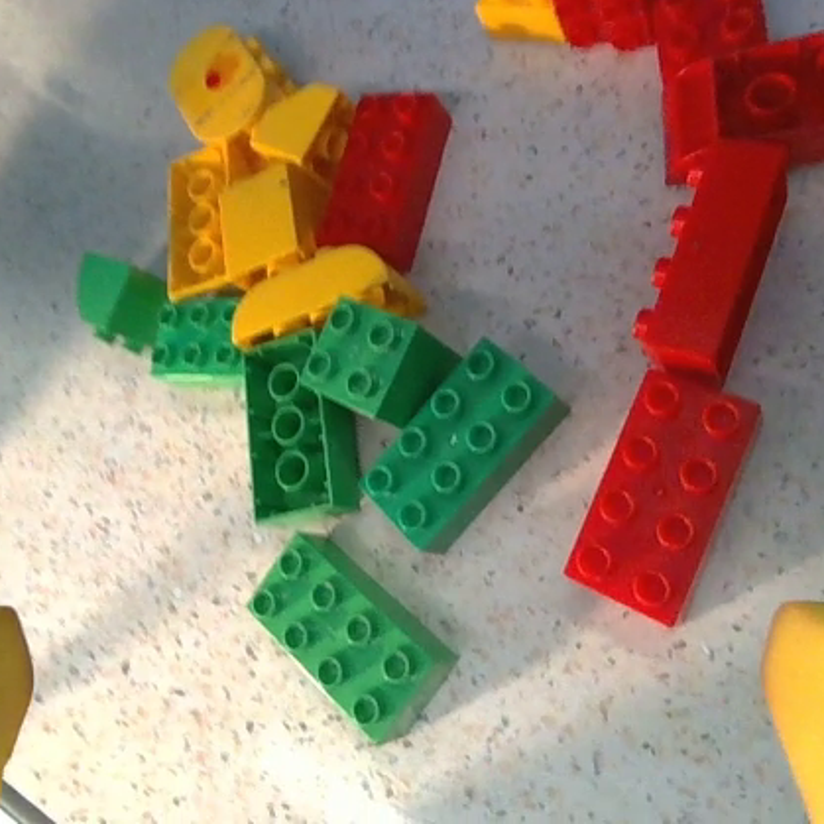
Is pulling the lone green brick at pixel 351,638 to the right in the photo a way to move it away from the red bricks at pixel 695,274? no
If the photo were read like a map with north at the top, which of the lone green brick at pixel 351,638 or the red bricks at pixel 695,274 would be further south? the lone green brick
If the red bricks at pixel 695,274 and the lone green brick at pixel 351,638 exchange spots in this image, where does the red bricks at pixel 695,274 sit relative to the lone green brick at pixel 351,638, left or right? left
